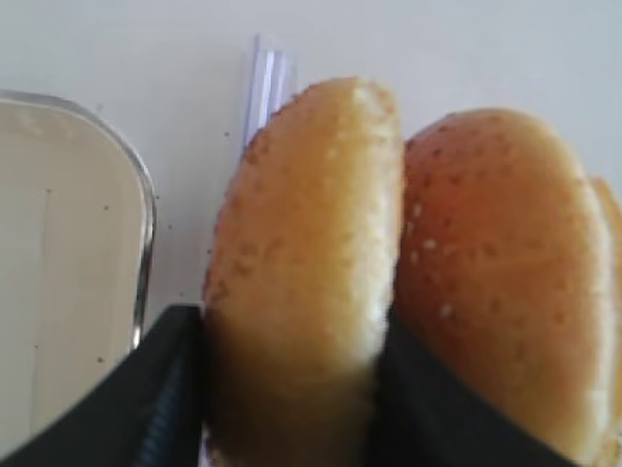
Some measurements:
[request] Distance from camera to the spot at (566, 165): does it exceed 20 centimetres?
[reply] Nope.
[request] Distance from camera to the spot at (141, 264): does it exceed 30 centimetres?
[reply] Nope.
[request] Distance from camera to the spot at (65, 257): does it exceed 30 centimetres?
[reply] Nope.
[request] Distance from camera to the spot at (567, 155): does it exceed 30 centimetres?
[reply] Nope.
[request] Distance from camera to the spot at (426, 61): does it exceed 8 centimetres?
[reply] Yep.
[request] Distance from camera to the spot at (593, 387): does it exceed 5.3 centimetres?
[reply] Yep.
